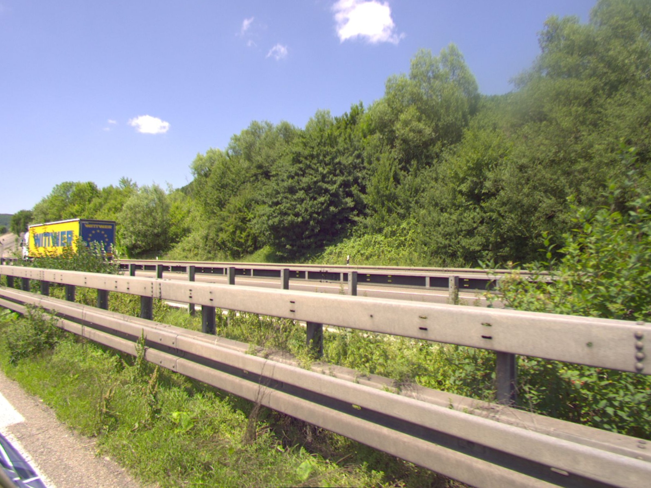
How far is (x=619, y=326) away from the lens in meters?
8.19

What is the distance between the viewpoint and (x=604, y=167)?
1859 cm

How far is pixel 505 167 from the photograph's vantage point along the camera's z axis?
21.8m

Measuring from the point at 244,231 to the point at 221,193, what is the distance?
9.45 m

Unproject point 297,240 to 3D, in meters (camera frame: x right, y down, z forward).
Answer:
(-2.31, -0.32, 33.32)

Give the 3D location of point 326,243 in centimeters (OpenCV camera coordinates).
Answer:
(3, -4, 3215)

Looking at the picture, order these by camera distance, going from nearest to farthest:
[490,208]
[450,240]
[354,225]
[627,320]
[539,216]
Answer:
[627,320], [539,216], [490,208], [450,240], [354,225]

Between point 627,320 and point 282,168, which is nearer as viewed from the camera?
point 627,320

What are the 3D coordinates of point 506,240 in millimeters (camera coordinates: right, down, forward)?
(9681, -194, 21888)

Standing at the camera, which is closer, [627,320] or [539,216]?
[627,320]

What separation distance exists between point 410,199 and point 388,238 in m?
3.12

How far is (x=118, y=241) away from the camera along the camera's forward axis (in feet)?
98.3

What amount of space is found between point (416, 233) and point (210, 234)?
2268cm

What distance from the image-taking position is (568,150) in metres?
19.2

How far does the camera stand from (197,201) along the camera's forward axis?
56.4 meters

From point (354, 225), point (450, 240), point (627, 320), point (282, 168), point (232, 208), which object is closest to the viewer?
point (627, 320)

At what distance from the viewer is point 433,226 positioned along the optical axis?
25878mm

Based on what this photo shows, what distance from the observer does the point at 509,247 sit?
21.8 m

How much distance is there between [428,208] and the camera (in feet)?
88.7

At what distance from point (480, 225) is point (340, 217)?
37.8 feet

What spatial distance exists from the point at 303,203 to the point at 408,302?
67.3 ft

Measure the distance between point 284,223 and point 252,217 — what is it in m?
7.81

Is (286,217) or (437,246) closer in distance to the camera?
(437,246)
